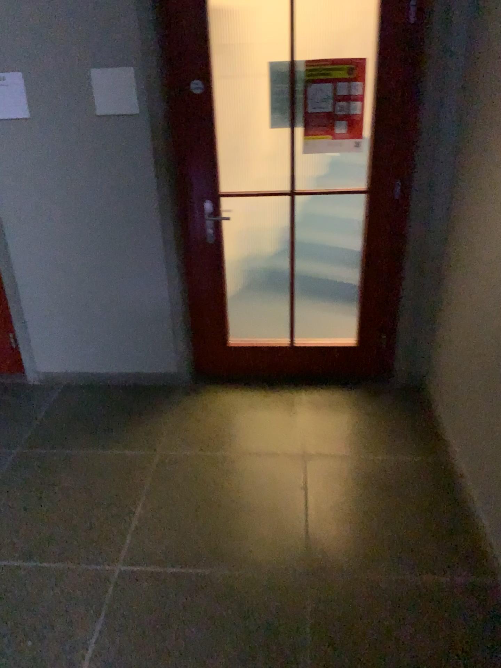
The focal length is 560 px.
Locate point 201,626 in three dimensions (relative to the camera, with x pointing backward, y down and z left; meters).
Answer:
(-1.90, 1.02, 0.17)

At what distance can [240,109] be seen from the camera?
3.85 m

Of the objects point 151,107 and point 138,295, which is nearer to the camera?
point 151,107

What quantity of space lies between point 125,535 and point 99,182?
170 centimetres

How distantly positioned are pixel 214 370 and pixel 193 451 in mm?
688

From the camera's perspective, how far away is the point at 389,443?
2.74 metres

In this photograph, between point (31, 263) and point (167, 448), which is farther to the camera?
point (31, 263)

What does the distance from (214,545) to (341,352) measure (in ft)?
4.76

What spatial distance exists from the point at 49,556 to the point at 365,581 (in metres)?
1.22

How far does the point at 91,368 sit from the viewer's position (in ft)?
11.0

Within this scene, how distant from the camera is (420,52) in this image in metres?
2.52

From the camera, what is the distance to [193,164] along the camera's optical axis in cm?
281

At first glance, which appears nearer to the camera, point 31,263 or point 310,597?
point 310,597

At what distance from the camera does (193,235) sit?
2988 mm

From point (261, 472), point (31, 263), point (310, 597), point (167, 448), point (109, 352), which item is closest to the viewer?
point (310, 597)

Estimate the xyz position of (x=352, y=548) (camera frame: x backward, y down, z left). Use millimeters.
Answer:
(-2176, 866, -402)

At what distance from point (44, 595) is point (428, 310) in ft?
7.30

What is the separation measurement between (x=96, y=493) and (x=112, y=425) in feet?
1.67

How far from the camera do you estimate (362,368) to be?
10.8 feet

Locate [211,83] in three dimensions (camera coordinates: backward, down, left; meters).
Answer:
(-2.98, -1.30, 0.20)

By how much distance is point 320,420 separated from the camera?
294 cm

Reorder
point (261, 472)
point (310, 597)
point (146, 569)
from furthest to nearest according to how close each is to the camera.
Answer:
point (261, 472) > point (146, 569) > point (310, 597)

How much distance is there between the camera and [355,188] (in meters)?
2.83
